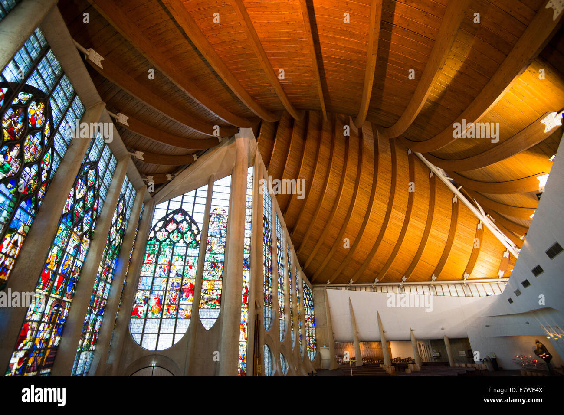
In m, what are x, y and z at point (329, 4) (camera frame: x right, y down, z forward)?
(1.27, -5.41, 7.41)

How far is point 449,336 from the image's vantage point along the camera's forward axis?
65.3ft

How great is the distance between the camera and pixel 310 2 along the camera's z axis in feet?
24.6

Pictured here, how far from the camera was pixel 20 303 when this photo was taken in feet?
18.1

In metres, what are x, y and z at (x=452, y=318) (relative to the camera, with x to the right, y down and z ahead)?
(11.94, 7.74, 19.47)

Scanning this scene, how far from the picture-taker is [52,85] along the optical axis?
21.4ft

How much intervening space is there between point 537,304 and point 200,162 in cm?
1473

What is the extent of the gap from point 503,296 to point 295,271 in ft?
42.5

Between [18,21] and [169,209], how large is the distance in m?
9.68

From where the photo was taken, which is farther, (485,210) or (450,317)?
(450,317)

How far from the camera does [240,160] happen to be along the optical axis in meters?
14.1

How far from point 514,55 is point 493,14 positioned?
0.97 meters

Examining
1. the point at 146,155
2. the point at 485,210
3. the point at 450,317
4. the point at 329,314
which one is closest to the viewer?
the point at 146,155

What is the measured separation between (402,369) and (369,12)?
20.6 metres

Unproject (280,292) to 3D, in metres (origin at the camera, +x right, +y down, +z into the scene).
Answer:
(-0.13, 5.43, 17.86)

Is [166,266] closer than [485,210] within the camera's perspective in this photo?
Yes

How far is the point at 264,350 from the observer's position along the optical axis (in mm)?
12859

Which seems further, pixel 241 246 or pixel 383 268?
pixel 383 268

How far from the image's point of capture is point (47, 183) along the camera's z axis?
6.54m

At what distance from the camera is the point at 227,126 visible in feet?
42.1

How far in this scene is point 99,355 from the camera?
31.8 feet

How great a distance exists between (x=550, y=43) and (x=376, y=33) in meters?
3.44

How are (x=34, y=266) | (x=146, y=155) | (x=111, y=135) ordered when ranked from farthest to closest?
1. (x=146, y=155)
2. (x=111, y=135)
3. (x=34, y=266)
